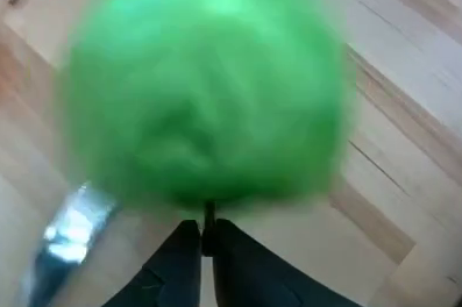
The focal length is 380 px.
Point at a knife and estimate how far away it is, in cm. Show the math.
Pixel: (65, 242)
Edges: (42, 239), (80, 264)
Span in pixels = sqrt((80 - 42)^2 + (264 - 239)^2) = 45 px
Physical span ≈ 1.7 cm
Distance = focal length * physical span / span in pixels = 380 * 1.7 / 45 = 14.4 cm
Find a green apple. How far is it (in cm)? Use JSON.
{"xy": [205, 88], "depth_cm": 9.9}
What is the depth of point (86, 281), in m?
0.139
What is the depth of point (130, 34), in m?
0.103
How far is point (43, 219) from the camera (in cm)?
14.2
